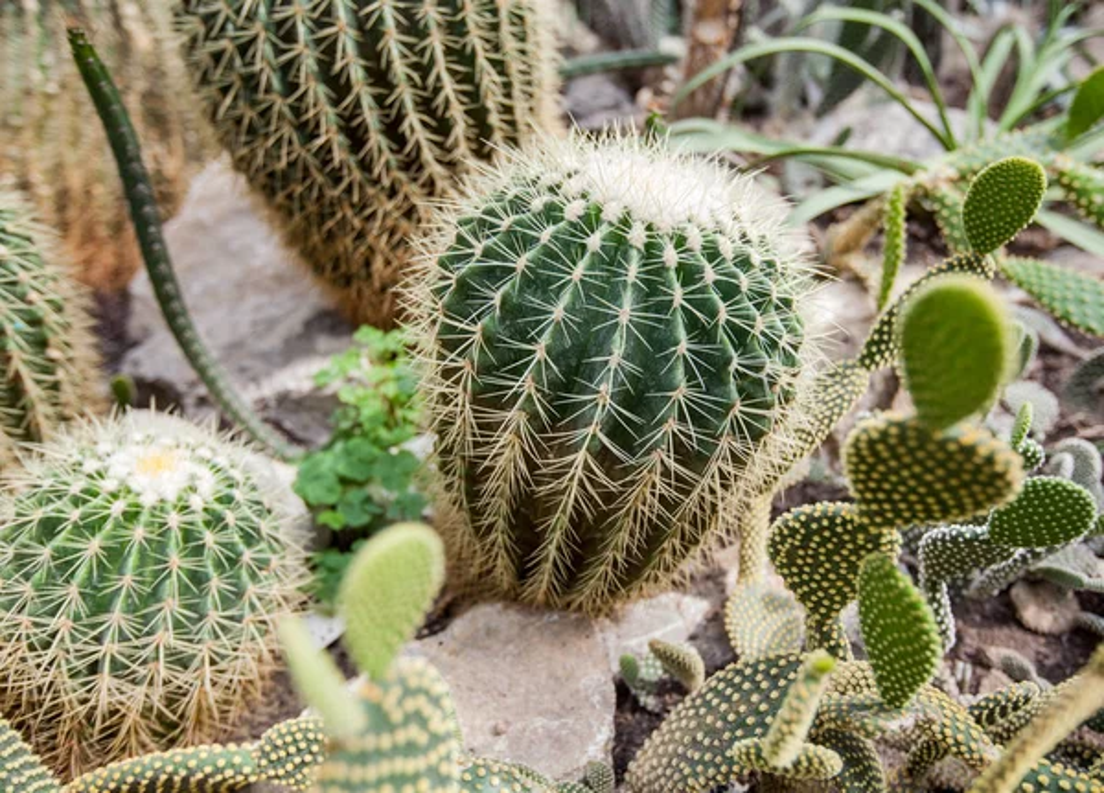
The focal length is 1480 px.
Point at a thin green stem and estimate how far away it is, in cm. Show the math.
Pixel: (161, 249)
Opposite edges: (69, 32), (286, 459)
Apparent size = sqrt((286 - 69)^2 + (459 - 32)^2) = 479 px
True size: about 33.8 cm
Distance from the camera = focal length * true size / apparent size = 1480 * 33.8 / 479 = 104.4 cm
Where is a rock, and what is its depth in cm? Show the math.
Pixel: (236, 310)
Opposite edges: (188, 195), (302, 438)
Apparent size = sqrt((302 - 188)^2 + (438 - 195)^2) = 268 px
True size: about 23.0 cm
Distance from the camera = focal length * true size / apparent size = 1480 * 23.0 / 268 = 127.0 cm
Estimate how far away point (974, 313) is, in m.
0.647
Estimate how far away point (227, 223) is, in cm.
135.6
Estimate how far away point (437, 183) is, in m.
1.069
